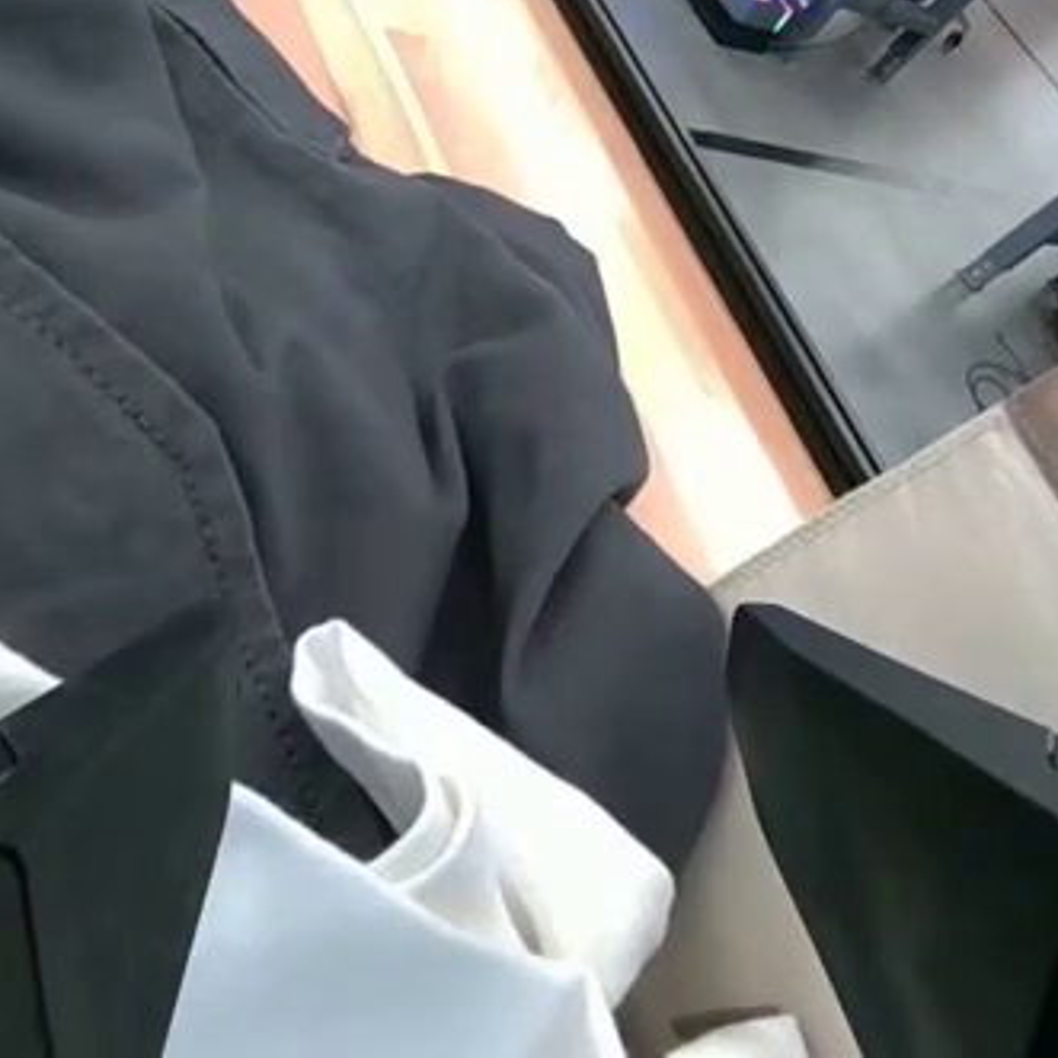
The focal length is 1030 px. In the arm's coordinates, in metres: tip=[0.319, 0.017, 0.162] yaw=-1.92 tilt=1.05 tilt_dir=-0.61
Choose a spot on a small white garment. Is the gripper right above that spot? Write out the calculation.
Small white garment: at (433, 835)
Going straight down, the gripper lands at: (355, 775)
Error right in the image ≈ 0.006 m
Error up in the image ≈ -0.011 m
Image right, in the arm's axes = (cos(yaw), sin(yaw)) = (cos(-1.92), sin(-1.92)) = (-0.342, -0.940)
Image up, in the arm's axes = (-sin(yaw), cos(yaw)) = (0.940, -0.342)
Move = error right × image right + error up × image up = 0.006 × (-0.342, -0.940) + (-0.011) × (0.940, -0.342) = (-0.012, -0.002) m
Goal = tip + move = (0.319, 0.017) + (-0.012, -0.002) = (0.307, 0.015) m
Distance to move = √((-0.012)² + (-0.002)²) = 0.012 m
Lined up (within 0.02 m)? 0.012 < 0.02, so yes
